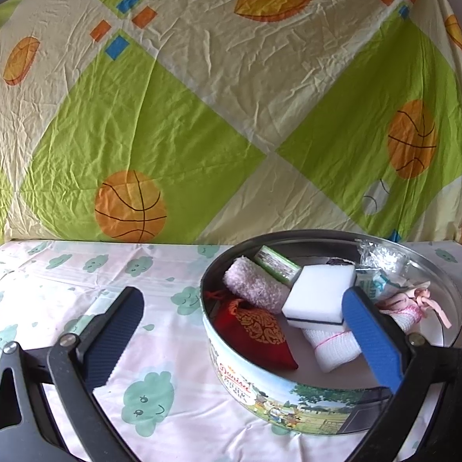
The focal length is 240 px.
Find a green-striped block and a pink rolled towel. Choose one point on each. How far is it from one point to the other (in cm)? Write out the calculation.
Green-striped block: pixel (276, 263), depth ≈ 27.5 cm
Pink rolled towel: pixel (255, 286), depth ≈ 21.9 cm
Offset in the image plane ≈ 3.0 cm
Depth offset = 27.5 − 21.9 = 5.6 cm
Distance = √(offset in the image plane² + depth offset²) = √(3.0² + 5.6²) = 6.4 cm
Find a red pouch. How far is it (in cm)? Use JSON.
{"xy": [257, 332], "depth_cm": 17.6}
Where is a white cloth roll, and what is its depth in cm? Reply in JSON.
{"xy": [331, 348], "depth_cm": 16.6}
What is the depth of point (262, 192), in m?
0.410
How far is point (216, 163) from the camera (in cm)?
37.4
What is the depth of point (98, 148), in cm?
35.0
